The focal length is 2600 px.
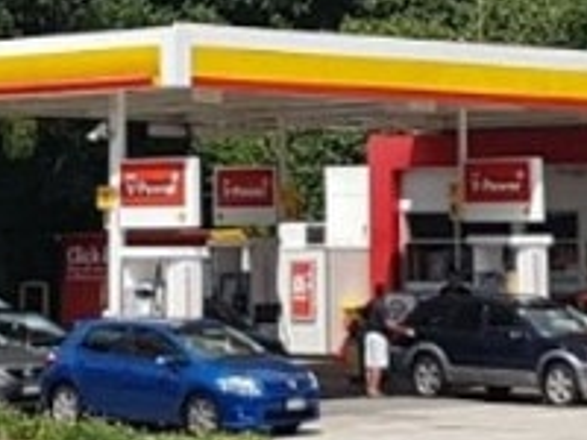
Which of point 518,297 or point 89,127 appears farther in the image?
point 89,127

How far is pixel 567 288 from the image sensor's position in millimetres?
48026

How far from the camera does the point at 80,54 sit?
124 feet

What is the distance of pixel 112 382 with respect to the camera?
107ft

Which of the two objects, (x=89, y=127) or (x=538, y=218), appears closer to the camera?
(x=538, y=218)

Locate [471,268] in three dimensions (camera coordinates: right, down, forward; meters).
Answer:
(3.03, 0.83, 44.34)

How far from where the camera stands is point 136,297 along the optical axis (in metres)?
37.5

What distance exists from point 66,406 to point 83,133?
29892 millimetres

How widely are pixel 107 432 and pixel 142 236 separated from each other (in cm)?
1036

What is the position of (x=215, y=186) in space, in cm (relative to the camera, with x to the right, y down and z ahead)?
(-132, -57, 4423)

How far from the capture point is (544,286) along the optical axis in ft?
137

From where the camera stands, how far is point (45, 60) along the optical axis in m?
38.3

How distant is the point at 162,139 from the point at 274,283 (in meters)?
12.8

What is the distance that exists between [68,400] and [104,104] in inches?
434

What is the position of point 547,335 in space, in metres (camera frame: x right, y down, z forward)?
(3.65, 1.67, 37.36)

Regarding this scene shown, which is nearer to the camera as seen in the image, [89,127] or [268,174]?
[268,174]

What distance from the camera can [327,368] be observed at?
147 feet

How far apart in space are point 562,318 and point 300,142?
2773cm

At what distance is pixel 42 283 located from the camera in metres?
63.7

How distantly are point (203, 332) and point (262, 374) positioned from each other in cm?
127

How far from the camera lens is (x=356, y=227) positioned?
52.1m
